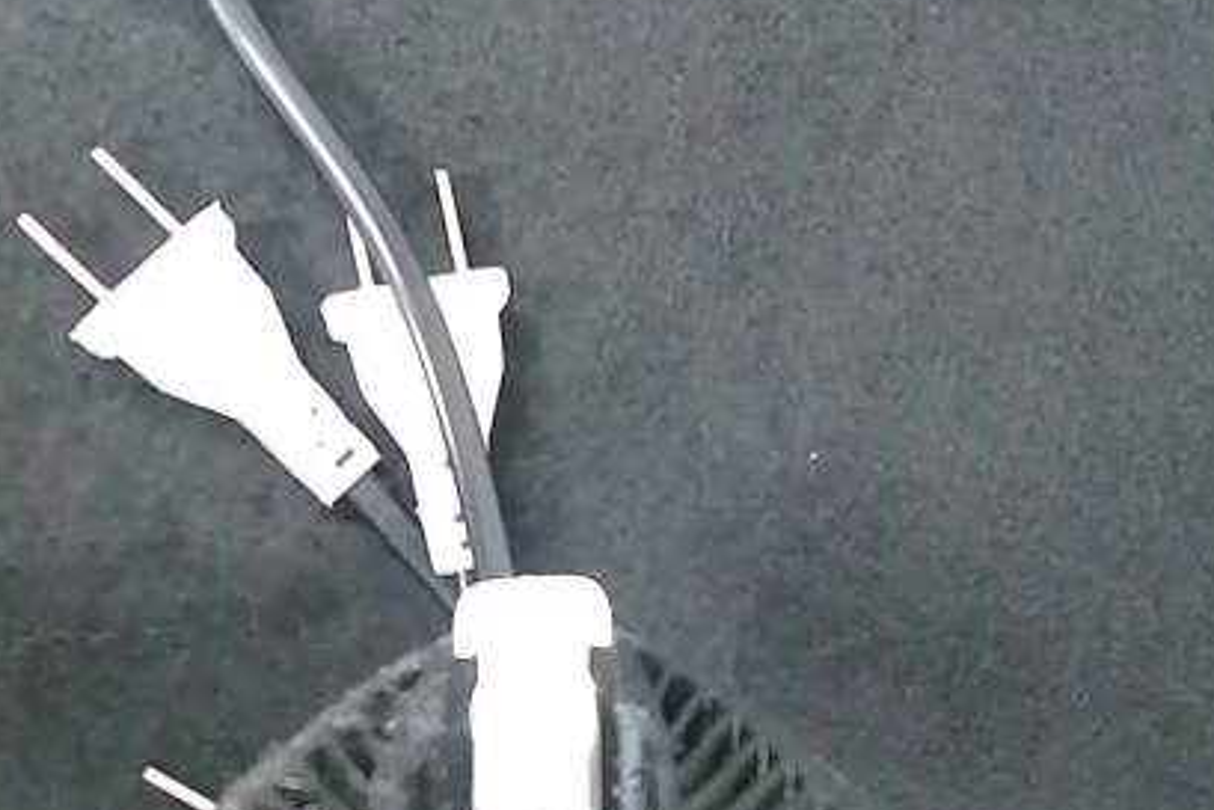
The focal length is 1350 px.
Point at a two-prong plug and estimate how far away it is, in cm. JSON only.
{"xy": [529, 766], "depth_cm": 11.6}
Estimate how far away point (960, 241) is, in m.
0.193
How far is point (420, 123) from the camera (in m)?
0.185
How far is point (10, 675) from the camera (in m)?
0.176
